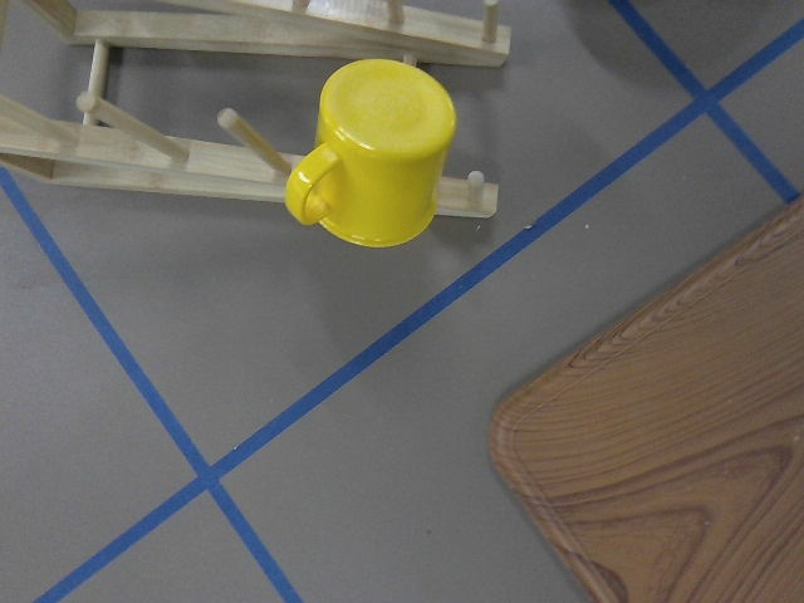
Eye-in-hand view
Question: How much is the width of the yellow mug, in centimeters? Digits only.
Answer: 6.4

Question: From end to end, how long is the yellow mug, in centimeters? Digits only.
Answer: 9.3

